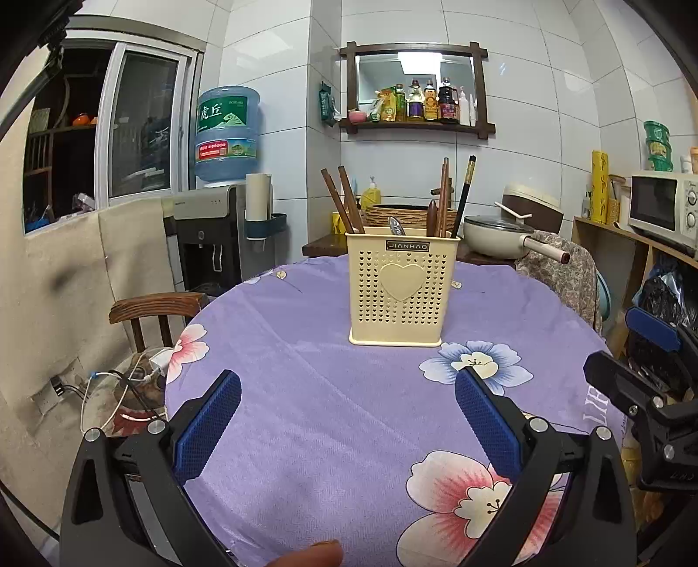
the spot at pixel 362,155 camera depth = 1252 millimeters.
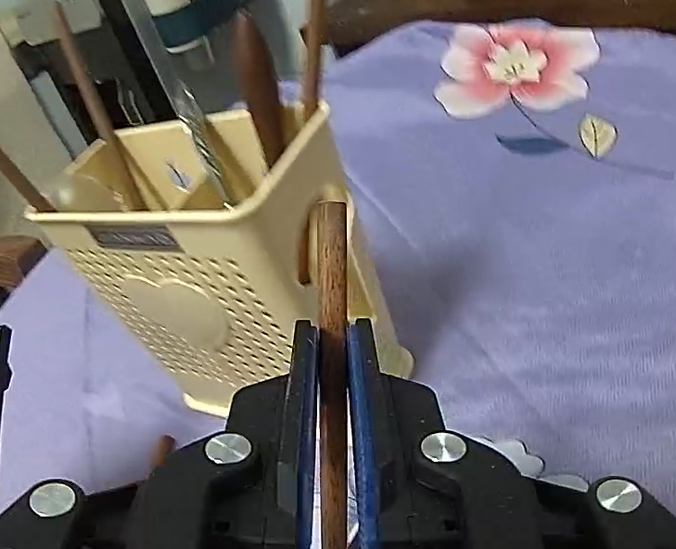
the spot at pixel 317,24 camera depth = 201 millimeters.
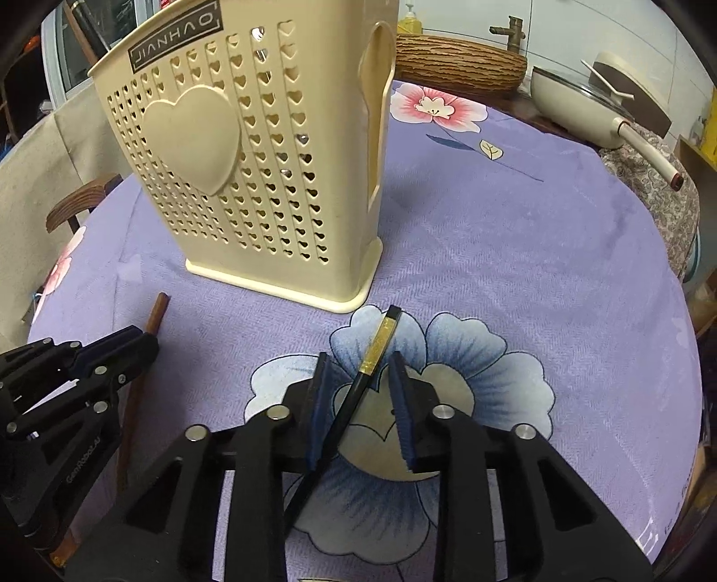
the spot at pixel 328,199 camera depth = 93 millimeters.
